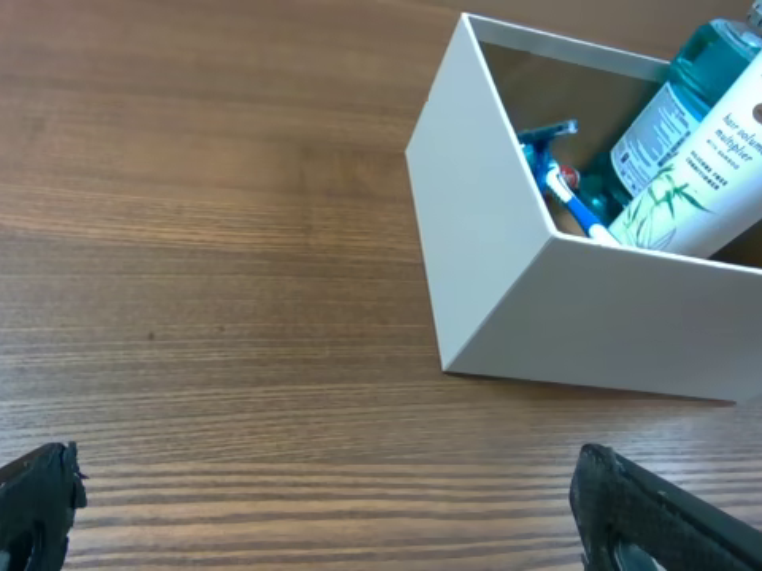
Q: How far must the arm move sideways so the gripper is aligned with the toothbrush located at (554, 181)?
(A) right: 5.2in
(B) left: 5.2in
A: (A) right: 5.2in
Q: How far ahead of the fingertips is the toothbrush located at (554, 181), measured along the gripper's pointing direction?
(A) 8.9in
(B) 5.7in
A: (A) 8.9in
